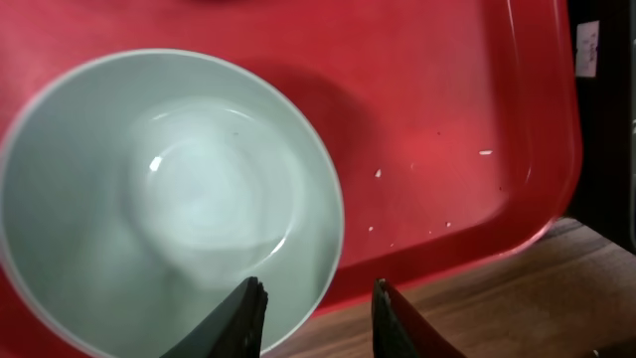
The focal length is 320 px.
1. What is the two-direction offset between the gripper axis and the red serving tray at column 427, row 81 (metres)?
right by 0.053 m / up by 0.047 m
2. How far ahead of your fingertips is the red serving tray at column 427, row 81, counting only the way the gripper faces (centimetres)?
9.0 cm
